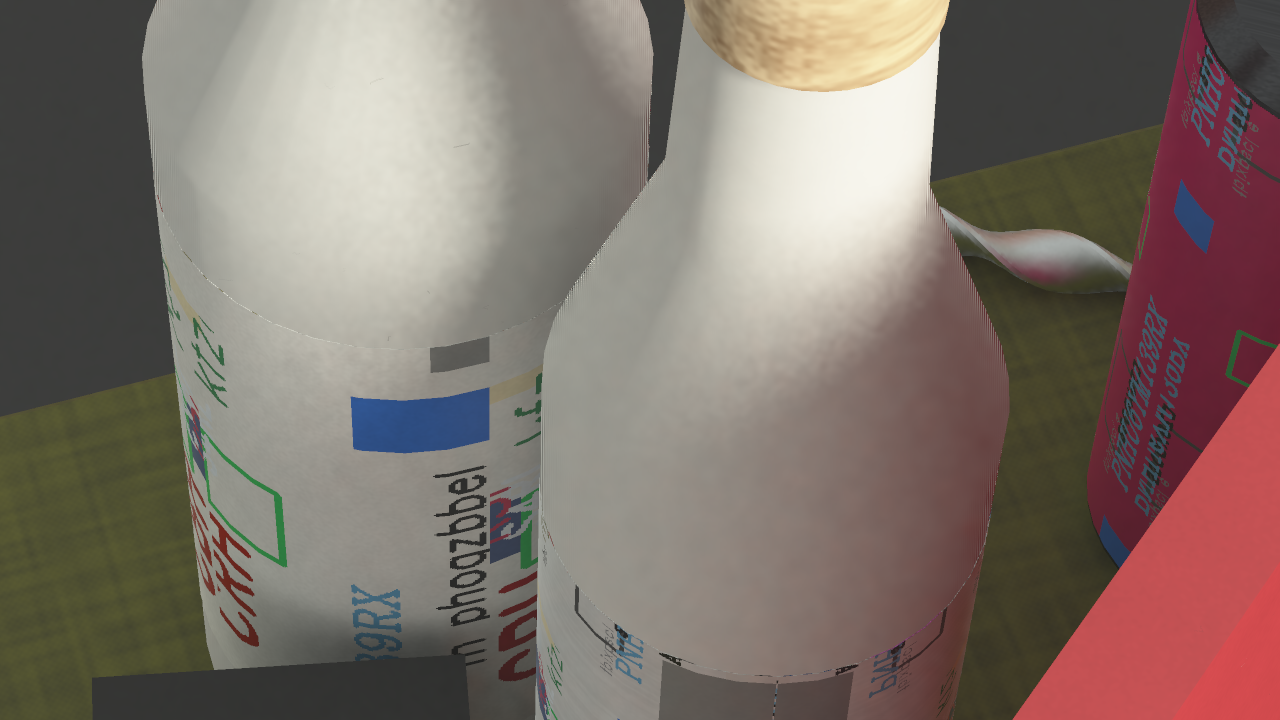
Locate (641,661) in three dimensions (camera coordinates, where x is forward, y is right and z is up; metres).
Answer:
(0.507, 0.000, -0.039)

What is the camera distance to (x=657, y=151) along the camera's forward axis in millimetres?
1746

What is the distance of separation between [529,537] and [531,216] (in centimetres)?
7.5

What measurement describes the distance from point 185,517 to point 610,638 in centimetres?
15.8

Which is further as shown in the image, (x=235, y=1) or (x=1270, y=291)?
(x=1270, y=291)

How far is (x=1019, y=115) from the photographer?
1765mm

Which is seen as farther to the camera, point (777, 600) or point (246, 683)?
point (246, 683)

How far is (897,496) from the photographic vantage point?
0.479 m

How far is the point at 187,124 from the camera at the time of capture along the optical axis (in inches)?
20.14

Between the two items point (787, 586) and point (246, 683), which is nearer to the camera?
point (787, 586)

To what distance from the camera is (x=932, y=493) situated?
483 mm

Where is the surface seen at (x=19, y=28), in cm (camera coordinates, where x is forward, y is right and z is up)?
(177.7, -28.3, 15.1)

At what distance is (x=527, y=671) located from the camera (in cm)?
60.0

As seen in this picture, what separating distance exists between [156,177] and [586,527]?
0.084m

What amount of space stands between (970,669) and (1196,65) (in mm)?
127

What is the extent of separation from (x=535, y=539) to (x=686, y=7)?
0.500ft

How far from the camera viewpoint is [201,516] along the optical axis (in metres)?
0.591

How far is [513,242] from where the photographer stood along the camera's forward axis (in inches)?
20.08

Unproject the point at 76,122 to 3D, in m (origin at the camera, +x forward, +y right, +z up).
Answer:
(1.746, -0.252, 0.106)

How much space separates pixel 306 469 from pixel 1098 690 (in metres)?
0.195

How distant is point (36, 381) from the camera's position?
166.3cm
